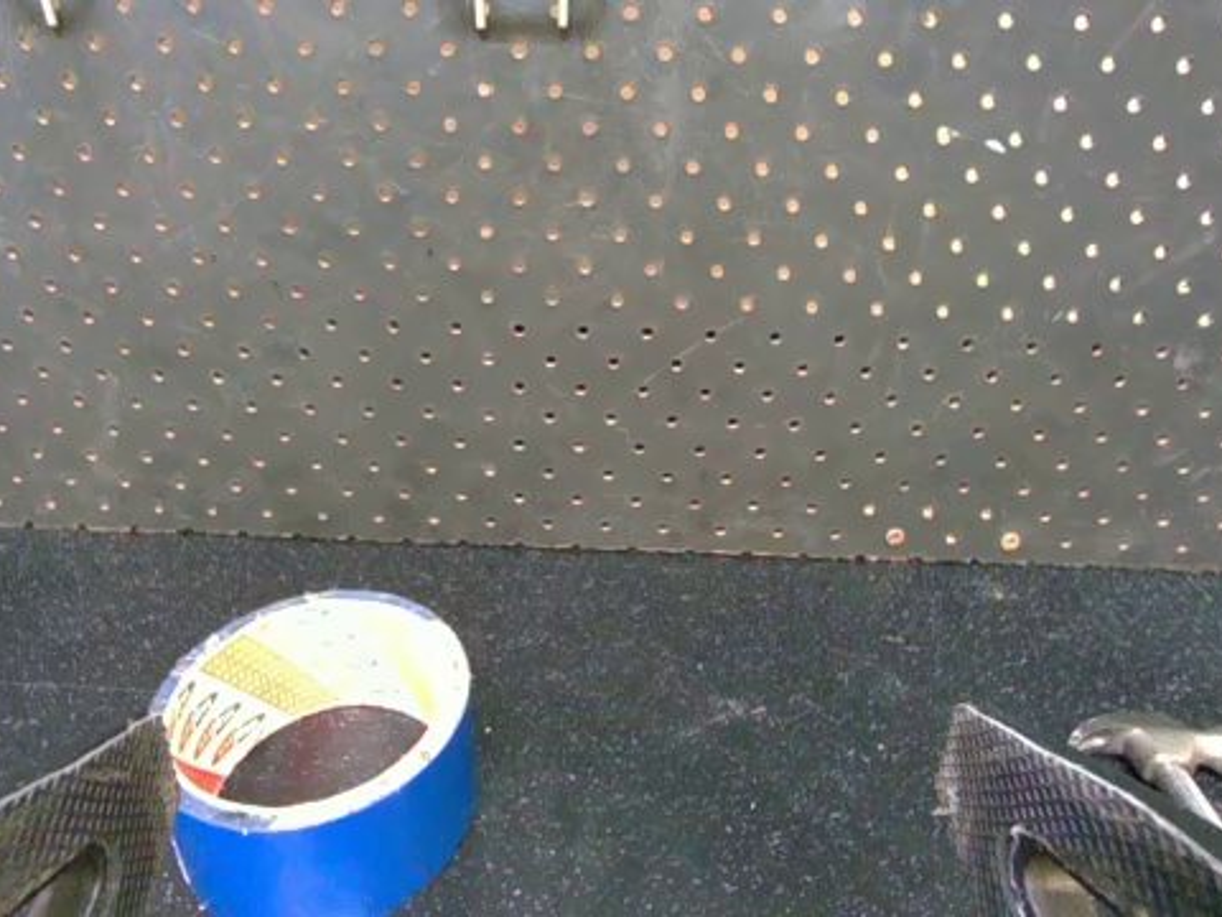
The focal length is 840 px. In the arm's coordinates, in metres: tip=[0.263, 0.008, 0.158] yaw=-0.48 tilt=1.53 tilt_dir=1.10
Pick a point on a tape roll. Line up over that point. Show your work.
Tape roll: at (327, 755)
Spot straight below the gripper: below the picture
Offset right in the picture ≈ -0.078 m
Offset up in the picture ≈ 0.119 m
Picture right, in the arm's axes = (cos(yaw), sin(yaw)) = (cos(-0.48), sin(-0.48)) = (0.887, -0.462)
Picture up, in the arm's axes = (-sin(yaw), cos(yaw)) = (0.462, 0.887)
Move = offset right · picture right + offset up · picture up = -0.078 · (0.887, -0.462) + 0.119 · (0.462, 0.887) = (-0.014, 0.142) m
Target = tip + move = (0.263, 0.008) + (-0.014, 0.142) = (0.249, 0.150) m
Length of the move = √((-0.014)² + 0.142²) = 0.143 m
Lined up already (within 0.02 m)? 0.143 ≥ 0.02, so no
